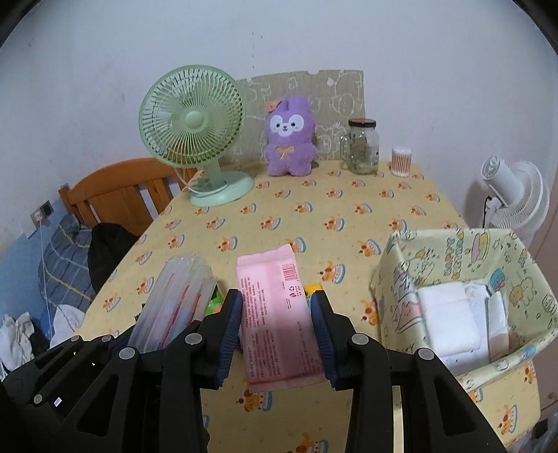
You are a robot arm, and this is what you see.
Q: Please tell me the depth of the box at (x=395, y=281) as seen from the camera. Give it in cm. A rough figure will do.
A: 17 cm.
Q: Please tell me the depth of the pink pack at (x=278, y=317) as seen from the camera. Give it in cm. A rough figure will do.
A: 11 cm.
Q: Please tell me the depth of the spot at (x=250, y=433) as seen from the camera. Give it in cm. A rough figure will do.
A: 14 cm.
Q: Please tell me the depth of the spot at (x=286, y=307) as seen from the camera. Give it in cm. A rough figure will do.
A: 11 cm.
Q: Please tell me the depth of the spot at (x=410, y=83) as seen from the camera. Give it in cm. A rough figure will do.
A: 47 cm.
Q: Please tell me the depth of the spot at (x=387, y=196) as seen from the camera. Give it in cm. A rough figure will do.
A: 45 cm.
